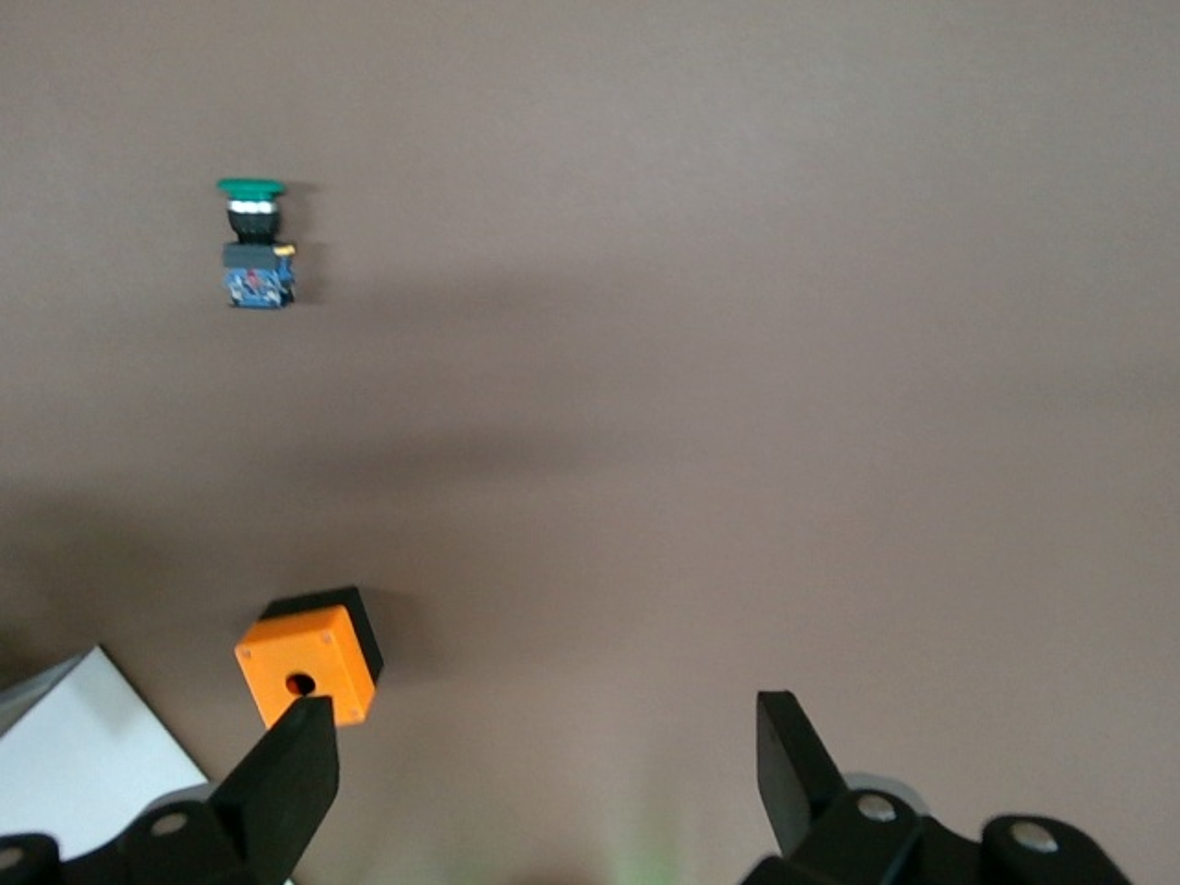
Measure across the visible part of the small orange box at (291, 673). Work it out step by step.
True span ≈ 8.0 cm
Endpoints: (247, 682), (363, 661)
Apparent span = √((363 − 247)² + (682 − 661)²) = 118 px
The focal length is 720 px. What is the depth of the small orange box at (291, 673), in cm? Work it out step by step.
Depth = focal length × true span / apparent span = 720 × 8.0 / 118 = 48.8 cm
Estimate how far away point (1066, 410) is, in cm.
52.3
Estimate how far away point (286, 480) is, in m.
0.523
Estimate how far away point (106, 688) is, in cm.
54.5
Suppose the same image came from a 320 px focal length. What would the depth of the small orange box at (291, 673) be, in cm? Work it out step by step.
Depth = focal length × true span / apparent span = 320 × 8.0 / 118 = 21.7 cm
